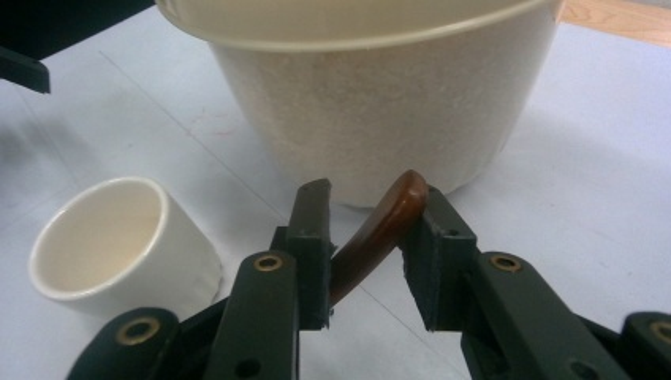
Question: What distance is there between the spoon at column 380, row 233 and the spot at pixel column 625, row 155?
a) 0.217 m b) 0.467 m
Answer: a) 0.217 m

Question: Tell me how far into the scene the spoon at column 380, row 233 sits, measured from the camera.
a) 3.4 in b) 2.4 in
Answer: a) 3.4 in

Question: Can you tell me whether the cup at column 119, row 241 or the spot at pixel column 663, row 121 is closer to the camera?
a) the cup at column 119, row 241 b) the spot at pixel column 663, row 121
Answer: a) the cup at column 119, row 241

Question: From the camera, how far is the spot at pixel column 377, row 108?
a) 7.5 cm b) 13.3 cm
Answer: b) 13.3 cm

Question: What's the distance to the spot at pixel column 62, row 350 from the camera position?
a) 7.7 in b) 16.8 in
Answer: a) 7.7 in

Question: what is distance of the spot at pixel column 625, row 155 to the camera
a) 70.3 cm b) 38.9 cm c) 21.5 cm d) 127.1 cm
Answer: c) 21.5 cm

